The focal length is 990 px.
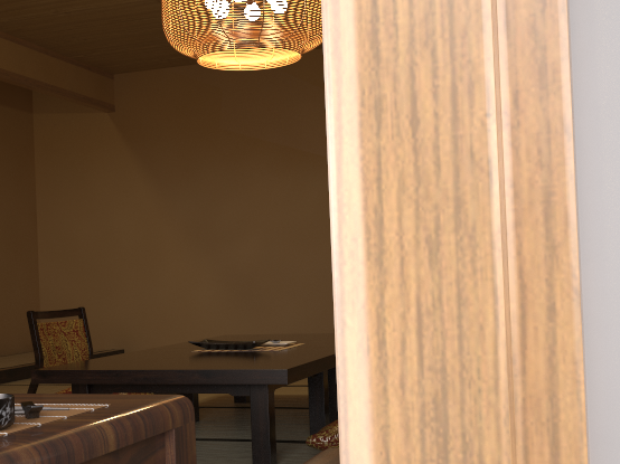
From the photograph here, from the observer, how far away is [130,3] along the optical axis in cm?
649

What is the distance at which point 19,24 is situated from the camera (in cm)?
681

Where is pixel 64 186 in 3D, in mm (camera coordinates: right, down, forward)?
(-2191, -411, 8728)

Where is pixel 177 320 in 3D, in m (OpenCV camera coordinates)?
(-1.13, 0.75, 8.38)

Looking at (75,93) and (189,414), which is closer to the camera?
(189,414)

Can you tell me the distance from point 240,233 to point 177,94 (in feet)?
4.33

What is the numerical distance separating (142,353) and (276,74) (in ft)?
14.4

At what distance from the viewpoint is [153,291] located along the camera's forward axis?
845 centimetres

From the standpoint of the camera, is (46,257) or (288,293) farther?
(46,257)

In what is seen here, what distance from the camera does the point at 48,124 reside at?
8.79m

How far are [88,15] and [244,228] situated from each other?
2321 millimetres

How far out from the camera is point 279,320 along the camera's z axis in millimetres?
8128

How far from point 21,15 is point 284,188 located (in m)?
2.58

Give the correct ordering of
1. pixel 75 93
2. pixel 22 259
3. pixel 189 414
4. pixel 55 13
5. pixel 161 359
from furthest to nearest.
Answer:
pixel 22 259 > pixel 75 93 > pixel 55 13 > pixel 161 359 > pixel 189 414

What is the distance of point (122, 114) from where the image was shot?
28.2 feet

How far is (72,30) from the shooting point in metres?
7.07

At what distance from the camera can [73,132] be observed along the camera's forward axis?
28.6ft

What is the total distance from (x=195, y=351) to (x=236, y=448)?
1.85 ft

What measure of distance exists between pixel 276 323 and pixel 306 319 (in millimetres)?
252

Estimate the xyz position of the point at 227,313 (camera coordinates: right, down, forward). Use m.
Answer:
(-0.69, 0.68, 8.26)

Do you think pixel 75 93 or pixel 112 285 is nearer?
pixel 75 93

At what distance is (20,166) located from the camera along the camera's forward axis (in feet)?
28.2

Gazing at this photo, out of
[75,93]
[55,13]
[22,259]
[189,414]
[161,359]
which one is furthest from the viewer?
[22,259]
